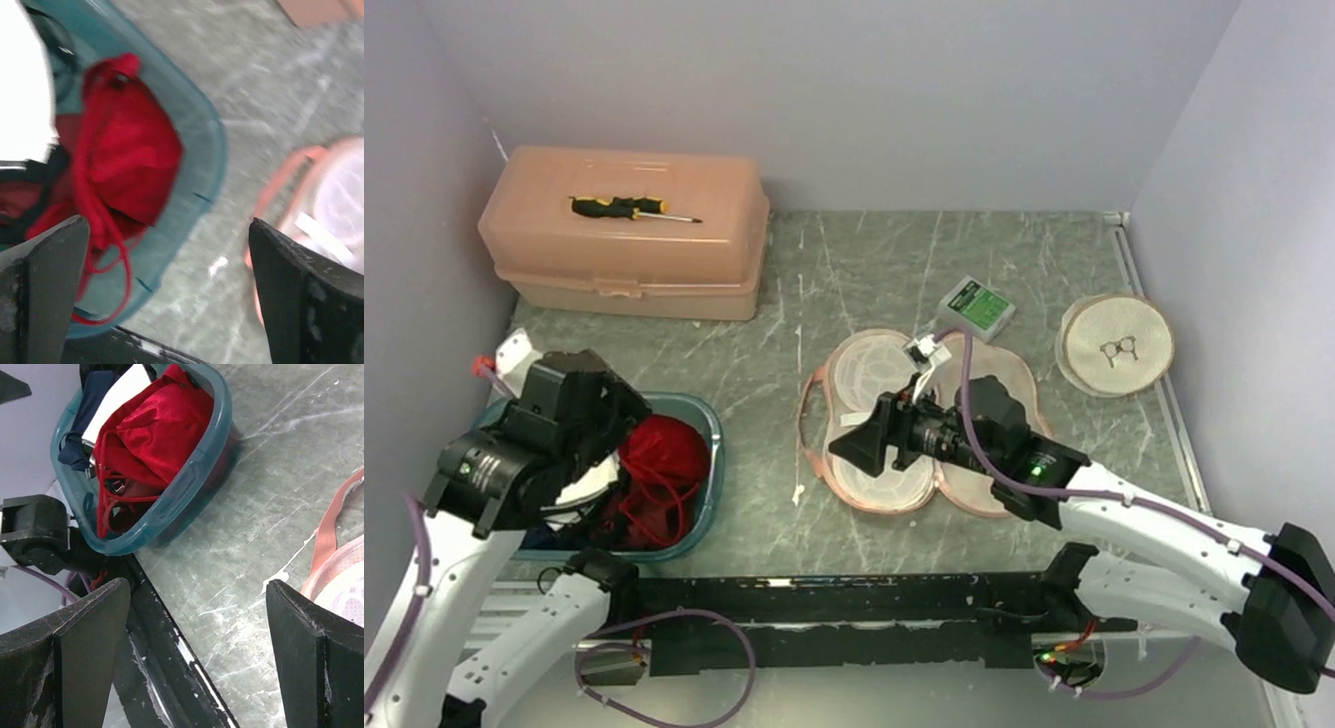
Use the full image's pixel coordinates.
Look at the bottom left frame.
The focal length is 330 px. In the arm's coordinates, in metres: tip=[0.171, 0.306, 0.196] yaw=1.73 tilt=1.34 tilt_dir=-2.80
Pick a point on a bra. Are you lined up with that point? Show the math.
Bra: pixel (148, 428)
Where the gripper would land if it went straight down: (331, 633)
Error right in the picture ≈ -0.140 m
Error up in the picture ≈ 0.226 m
Picture right, in the arm's axes = (cos(yaw), sin(yaw)) = (cos(1.73), sin(1.73)) = (-0.159, 0.987)
Picture up, in the arm's axes = (-sin(yaw), cos(yaw)) = (-0.987, -0.159)
Move = error right × picture right + error up × picture up = -0.140 × (-0.159, 0.987) + 0.226 × (-0.987, -0.159) = (-0.201, -0.174) m
New position = tip + move = (0.171, 0.306) + (-0.201, -0.174) = (-0.030, 0.132) m
Distance to move = √((-0.201)² + (-0.174)²) = 0.266 m
Lined up (within 0.02 m)? 0.266 ≥ 0.02, so no
